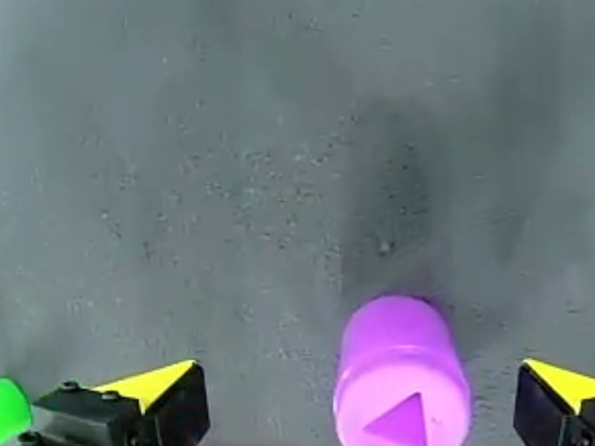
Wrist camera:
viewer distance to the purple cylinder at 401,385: 8.1 centimetres
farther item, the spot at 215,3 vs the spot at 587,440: the spot at 215,3
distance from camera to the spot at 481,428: 12.5 centimetres
